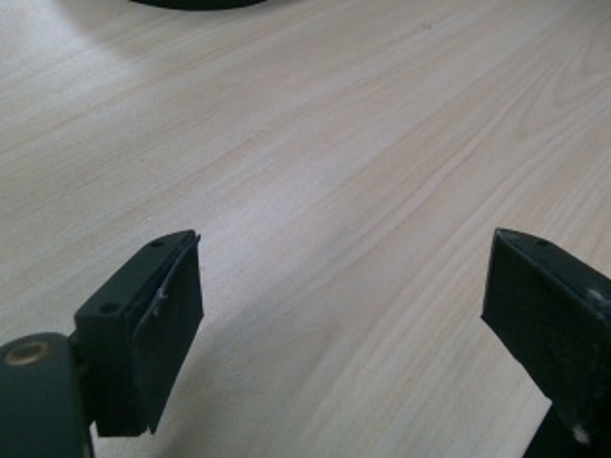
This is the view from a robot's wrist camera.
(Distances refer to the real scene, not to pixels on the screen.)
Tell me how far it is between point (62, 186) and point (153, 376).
9.8 cm

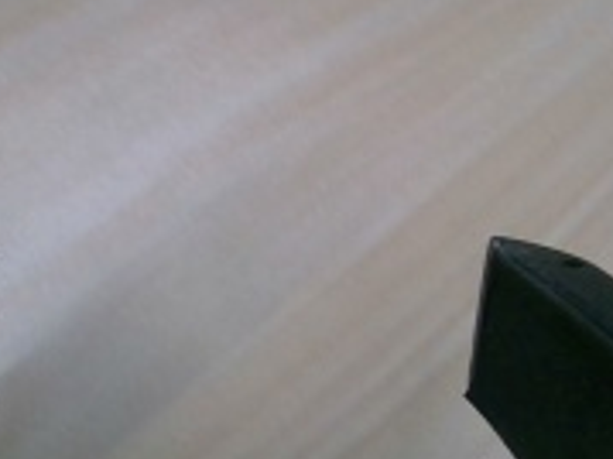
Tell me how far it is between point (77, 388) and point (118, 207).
3.7 cm

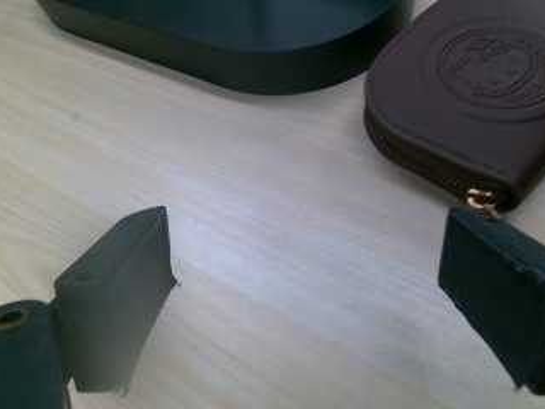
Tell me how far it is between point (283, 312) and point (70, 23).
24.4 cm

